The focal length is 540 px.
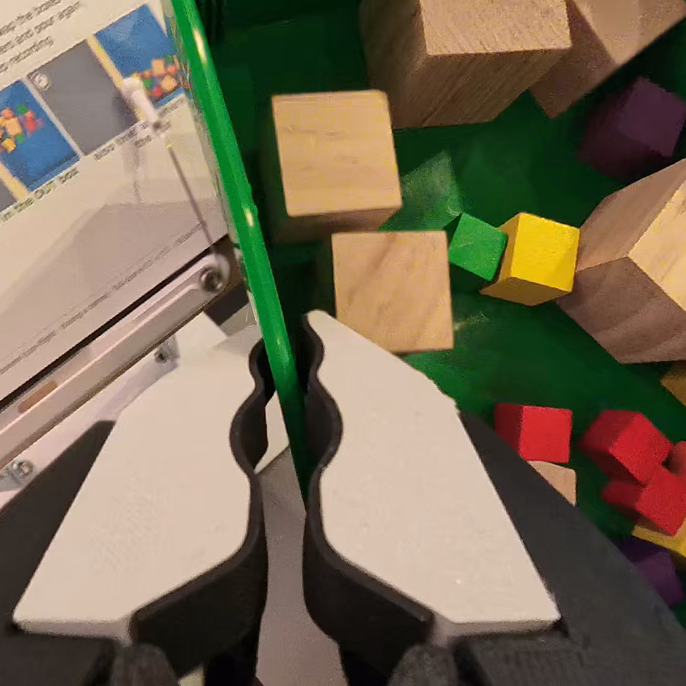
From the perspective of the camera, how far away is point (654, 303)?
0.649ft

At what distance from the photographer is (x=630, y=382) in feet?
0.782

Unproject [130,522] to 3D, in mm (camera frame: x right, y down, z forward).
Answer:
(-30, 25, 71)

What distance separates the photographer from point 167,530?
0.070m

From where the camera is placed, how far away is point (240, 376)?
0.337 feet

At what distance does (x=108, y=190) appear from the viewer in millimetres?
240

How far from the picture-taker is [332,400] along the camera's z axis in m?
0.097

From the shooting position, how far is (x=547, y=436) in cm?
20.6

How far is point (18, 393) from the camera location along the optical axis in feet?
0.745

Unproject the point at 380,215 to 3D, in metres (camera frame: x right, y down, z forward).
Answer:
(0.011, -0.041, 0.184)

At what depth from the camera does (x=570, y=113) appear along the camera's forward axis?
24.2 centimetres
